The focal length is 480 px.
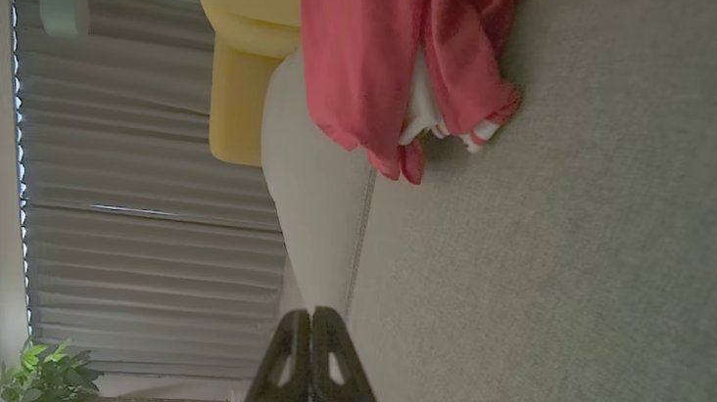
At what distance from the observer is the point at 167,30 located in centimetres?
342.0

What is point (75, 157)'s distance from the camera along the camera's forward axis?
342.6 cm

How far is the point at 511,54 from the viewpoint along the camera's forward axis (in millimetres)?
233

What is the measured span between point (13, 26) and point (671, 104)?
4002 millimetres

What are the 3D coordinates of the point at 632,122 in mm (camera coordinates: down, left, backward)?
(-23, -84, -162)

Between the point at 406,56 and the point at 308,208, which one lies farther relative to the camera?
the point at 308,208

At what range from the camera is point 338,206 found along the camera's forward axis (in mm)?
662

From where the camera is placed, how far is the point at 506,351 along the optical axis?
0.637 feet

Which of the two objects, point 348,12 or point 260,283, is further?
point 260,283

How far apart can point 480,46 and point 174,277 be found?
12.961 ft

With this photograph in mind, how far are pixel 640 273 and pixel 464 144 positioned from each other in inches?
4.89

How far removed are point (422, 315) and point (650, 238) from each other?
5.49 inches

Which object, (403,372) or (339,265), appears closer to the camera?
(403,372)

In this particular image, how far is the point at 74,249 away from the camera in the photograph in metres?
3.540

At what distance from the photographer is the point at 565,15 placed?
0.203 m

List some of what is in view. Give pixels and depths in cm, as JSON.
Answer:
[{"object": "red garment", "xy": [413, 22], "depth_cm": 23.2}, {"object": "potted plant", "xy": [46, 398], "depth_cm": 295.0}]

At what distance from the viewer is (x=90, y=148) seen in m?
3.439

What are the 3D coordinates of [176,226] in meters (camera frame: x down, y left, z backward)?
(0.190, 1.430, -3.703)
